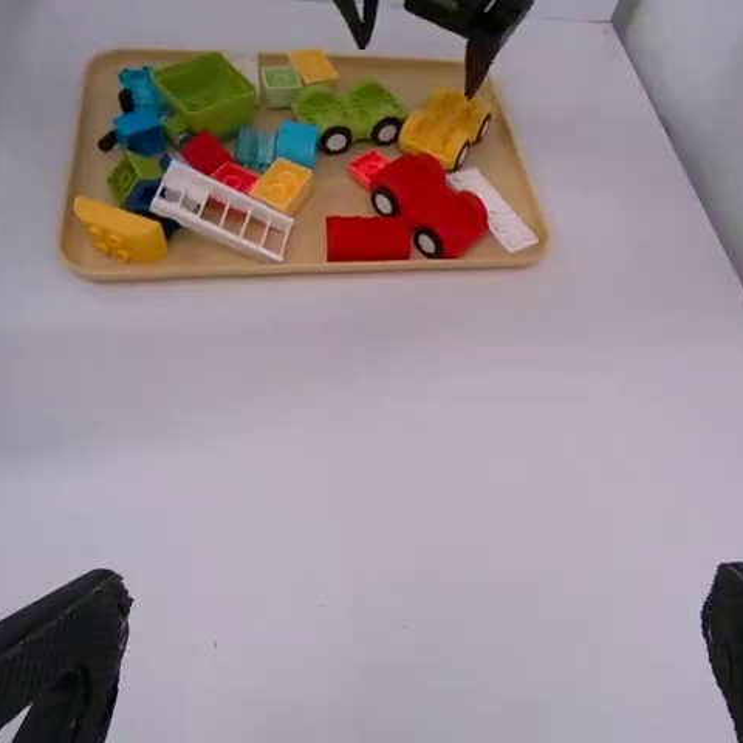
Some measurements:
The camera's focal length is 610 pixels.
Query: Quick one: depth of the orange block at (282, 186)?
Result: Estimated at 47.4 cm.
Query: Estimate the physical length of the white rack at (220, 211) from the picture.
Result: It's about 9.7 cm long.
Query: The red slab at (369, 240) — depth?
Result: Roughly 46.3 cm.
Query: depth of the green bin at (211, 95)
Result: Estimated at 51.1 cm.
